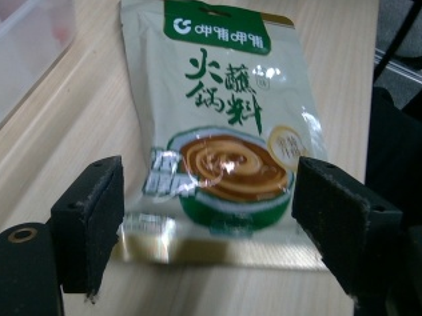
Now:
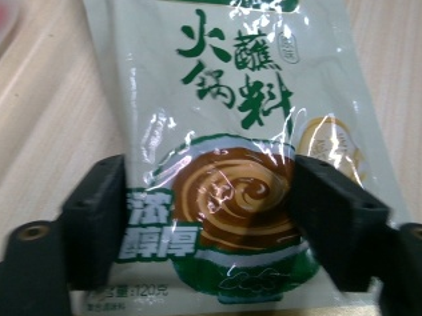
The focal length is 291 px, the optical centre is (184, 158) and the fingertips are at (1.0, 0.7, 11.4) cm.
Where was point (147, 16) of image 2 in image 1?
[167, 50]
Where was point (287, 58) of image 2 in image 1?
[261, 85]
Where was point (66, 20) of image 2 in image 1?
[106, 42]
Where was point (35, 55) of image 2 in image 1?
[82, 64]
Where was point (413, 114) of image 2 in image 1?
[344, 129]
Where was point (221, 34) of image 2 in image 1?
[217, 64]
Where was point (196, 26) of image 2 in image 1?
[200, 59]
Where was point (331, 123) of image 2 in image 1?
[288, 130]
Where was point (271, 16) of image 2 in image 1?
[252, 57]
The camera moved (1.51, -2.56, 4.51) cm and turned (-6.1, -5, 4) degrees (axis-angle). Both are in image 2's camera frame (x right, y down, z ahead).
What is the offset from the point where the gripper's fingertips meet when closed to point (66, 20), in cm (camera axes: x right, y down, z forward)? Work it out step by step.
Same point in image 1: (106, 42)
Lens distortion: small
Without the rotation = (106, 42) rotated by (6.1, 5, -4) degrees = (120, 12)
Parallax in x = 120 − 66 = 54 px
Pixels from centre = 120 − 184 = -64 px
Depth = (focal length × move right − pixels from centre × move ahead) / parallax = (291 × 1.51 − (-64) × 4.51) / 54 = (439.41 − (-288.64)) / 54 = 728.05 / 54 = 13.5 cm
Right of the camera = (x − centre x) × depth / focal length = (66 − 184) × 13.5 / 291 = -5.5 cm
Down from the camera = (y − centre y) × depth / focal length = (20 − 158) × 13.5 / 291 = -6.4 cm
From the fingertips = (right, down, depth) − fingertips = (-5.5, -6.4, 13.5) − (1.0, 0.7, 11.4) = (-6.5, -7.1, 2.1) cm
Is that point where the fingertips would close? no
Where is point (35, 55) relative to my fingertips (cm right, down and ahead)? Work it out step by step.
Same point in image 1: (82, 64)
Lens distortion: small
Without the rotation = (82, 64) rotated by (6.1, 5, -4) degrees = (99, 38)
Parallax in x = 99 − 35 = 64 px
Pixels from centre = 99 − 184 = -85 px
Depth = (focal length × move right − pixels from centre × move ahead) / parallax = (291 × 1.51 − (-85) × 4.51) / 64 = (439.41 − (-383.35)) / 64 = 822.76 / 64 = 12.9 cm
Right of the camera = (x − centre x) × depth / focal length = (35 − 184) × 12.9 / 291 = -6.6 cm
Down from the camera = (y − centre y) × depth / focal length = (55 − 158) × 12.9 / 291 = -4.6 cm
From the fingertips = (right, down, depth) − fingertips = (-6.6, -4.6, 12.9) − (1.0, 0.7, 11.4) = (-7.6, -5.3, 1.5) cm
Is that point where the fingertips would close? no
